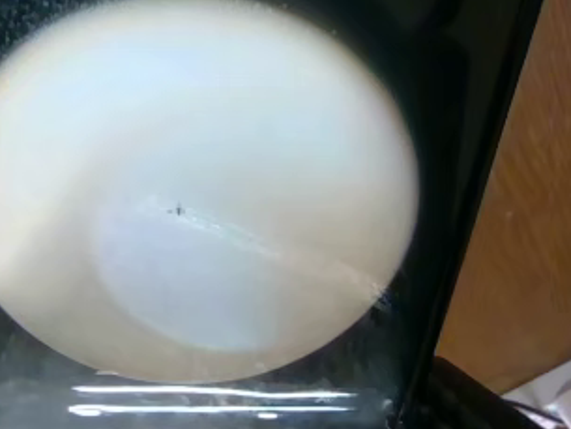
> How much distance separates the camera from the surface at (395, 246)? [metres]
0.080 m
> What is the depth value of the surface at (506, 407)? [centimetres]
8.2 cm
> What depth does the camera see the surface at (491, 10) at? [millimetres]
65 mm
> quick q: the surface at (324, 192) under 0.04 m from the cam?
no
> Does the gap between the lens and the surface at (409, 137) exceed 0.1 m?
no
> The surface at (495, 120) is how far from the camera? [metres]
0.073 m
